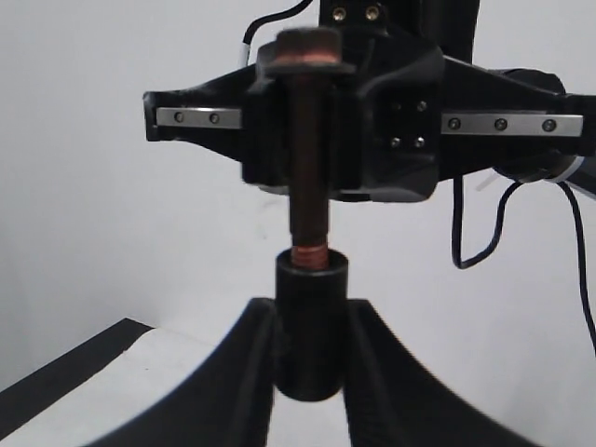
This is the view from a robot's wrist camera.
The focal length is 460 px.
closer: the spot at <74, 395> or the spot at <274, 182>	The spot at <274, 182>
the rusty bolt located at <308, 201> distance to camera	101 millimetres
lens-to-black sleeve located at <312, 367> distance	105 millimetres
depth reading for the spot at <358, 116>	98 millimetres
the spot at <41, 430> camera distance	565 millimetres
